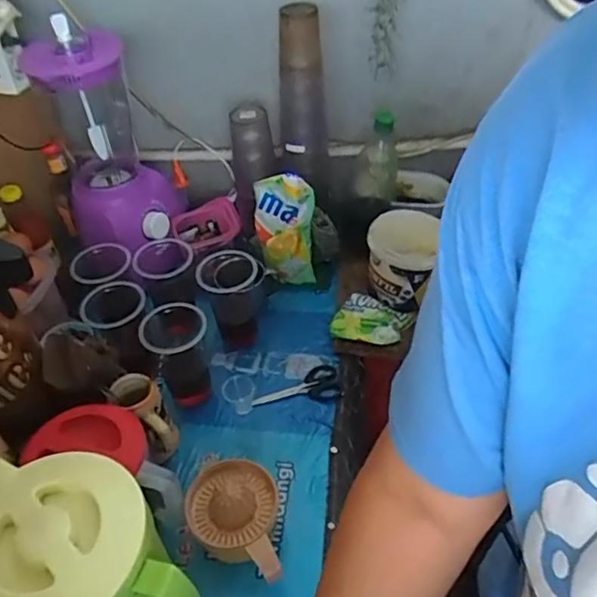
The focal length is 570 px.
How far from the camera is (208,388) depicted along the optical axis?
857 mm

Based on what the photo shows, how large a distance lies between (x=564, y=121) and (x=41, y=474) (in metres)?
0.491

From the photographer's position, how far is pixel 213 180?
1199mm

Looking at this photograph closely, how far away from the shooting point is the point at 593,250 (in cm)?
22.2

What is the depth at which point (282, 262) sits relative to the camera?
0.979 meters

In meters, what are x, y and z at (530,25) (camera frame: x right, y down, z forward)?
(0.381, -0.450, 0.935)

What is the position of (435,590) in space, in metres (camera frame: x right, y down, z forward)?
(0.102, 0.217, 0.422)

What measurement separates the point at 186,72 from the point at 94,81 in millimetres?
318

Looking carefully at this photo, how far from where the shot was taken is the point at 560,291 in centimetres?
23.4

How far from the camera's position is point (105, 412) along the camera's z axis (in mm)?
680

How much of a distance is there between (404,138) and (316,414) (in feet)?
1.709

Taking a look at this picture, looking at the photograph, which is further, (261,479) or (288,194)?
(288,194)

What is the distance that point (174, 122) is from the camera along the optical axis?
46.28 inches

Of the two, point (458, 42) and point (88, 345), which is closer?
point (88, 345)

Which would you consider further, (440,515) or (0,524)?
(0,524)

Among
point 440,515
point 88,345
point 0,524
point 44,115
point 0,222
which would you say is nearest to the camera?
point 440,515

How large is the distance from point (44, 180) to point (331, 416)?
672 millimetres

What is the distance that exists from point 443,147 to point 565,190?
861 millimetres

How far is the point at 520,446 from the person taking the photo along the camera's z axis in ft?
0.974

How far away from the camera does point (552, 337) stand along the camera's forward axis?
0.244 metres

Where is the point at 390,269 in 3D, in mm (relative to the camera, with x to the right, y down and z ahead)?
(144, -46, 889)

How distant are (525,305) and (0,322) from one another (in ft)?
1.946

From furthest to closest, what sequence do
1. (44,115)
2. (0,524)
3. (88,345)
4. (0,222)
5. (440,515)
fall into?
(44,115)
(0,222)
(88,345)
(0,524)
(440,515)
